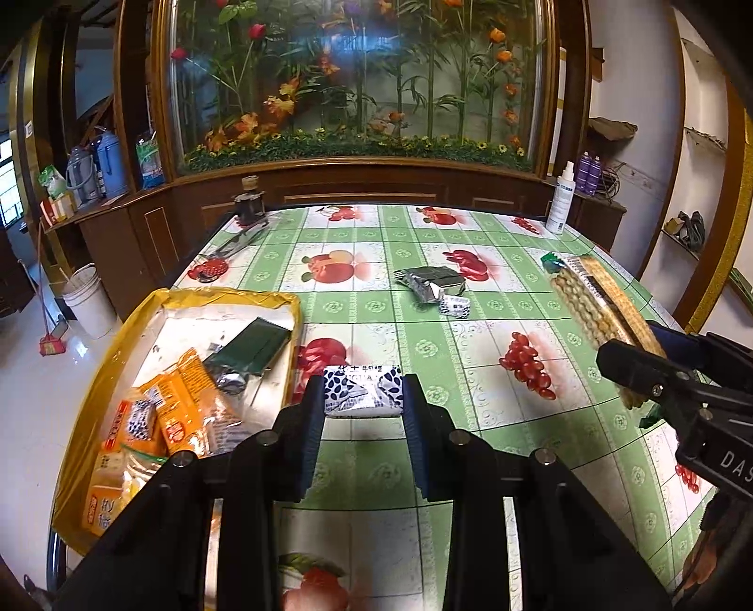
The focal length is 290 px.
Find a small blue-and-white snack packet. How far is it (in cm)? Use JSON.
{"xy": [364, 391], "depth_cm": 11.2}
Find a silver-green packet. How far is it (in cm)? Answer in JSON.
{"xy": [431, 280], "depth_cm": 33.2}
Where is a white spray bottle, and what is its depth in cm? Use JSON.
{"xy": [560, 202], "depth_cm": 49.8}
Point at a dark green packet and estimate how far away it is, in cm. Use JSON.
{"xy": [252, 348], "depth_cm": 24.6}
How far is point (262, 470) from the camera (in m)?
0.063
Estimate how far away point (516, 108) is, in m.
1.007
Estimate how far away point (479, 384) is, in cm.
24.9
